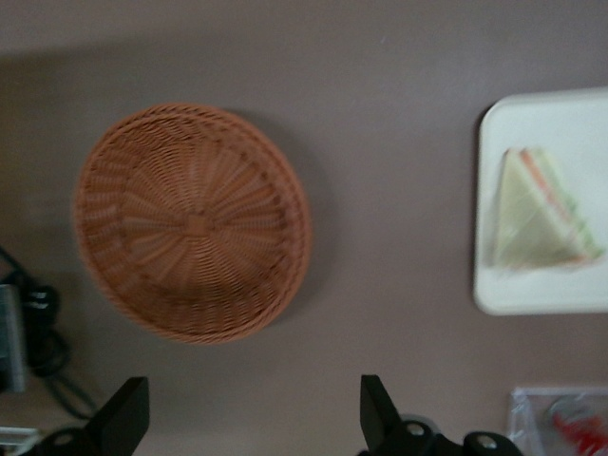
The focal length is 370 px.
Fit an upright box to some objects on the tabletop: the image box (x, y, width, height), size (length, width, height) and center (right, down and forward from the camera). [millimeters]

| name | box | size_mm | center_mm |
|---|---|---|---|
| brown wicker basket | [75, 104, 237, 240] | [283, 275, 55] | [-133, -4, 464] |

